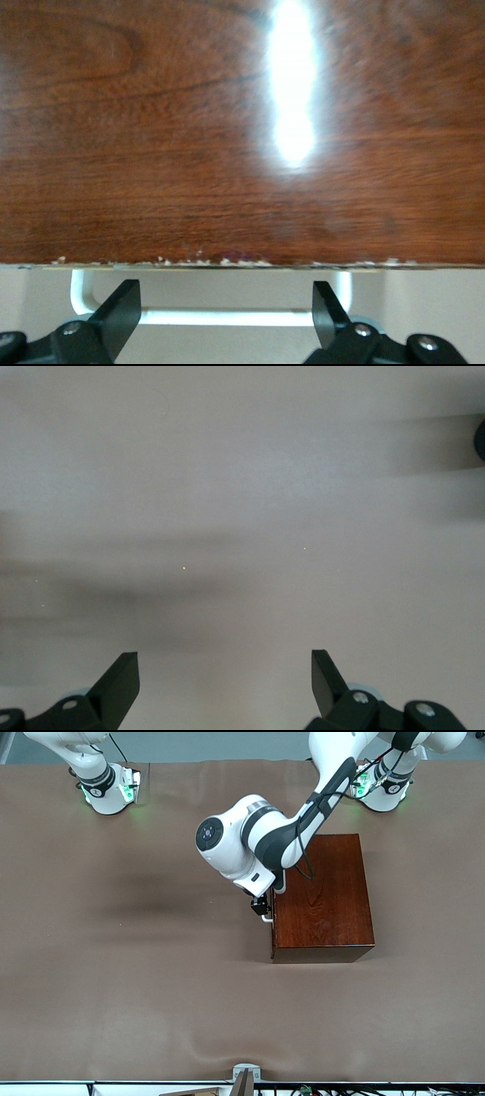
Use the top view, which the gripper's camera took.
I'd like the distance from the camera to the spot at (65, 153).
about 13.5 centimetres

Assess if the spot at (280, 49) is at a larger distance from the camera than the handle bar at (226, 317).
nope

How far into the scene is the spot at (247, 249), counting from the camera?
about 12.3 centimetres

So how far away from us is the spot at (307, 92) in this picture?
about 13.9 centimetres

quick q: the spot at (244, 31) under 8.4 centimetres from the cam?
nope

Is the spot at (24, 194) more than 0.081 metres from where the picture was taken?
yep

